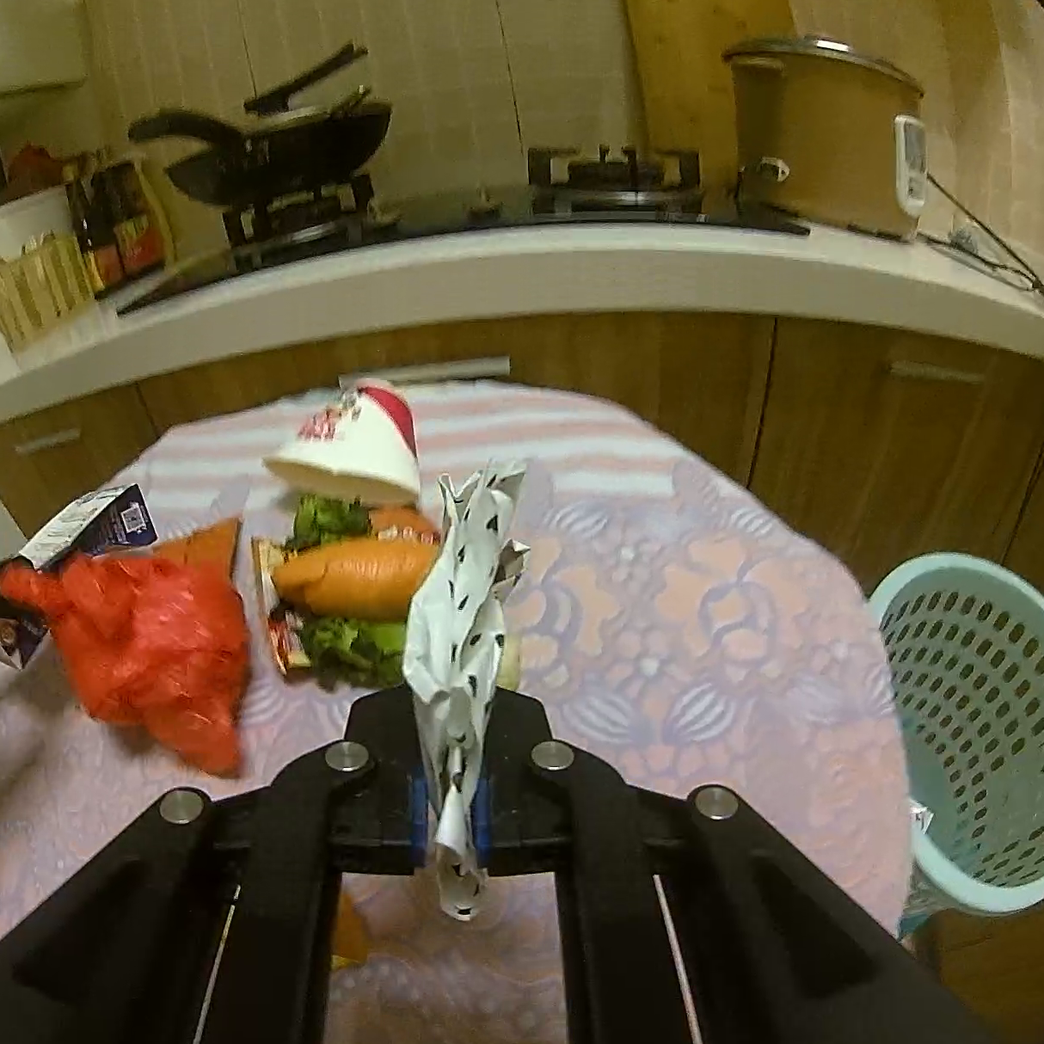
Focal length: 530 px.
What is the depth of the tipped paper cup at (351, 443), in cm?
32.0
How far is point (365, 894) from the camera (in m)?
0.158
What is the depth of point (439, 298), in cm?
36.8
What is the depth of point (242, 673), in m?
0.216
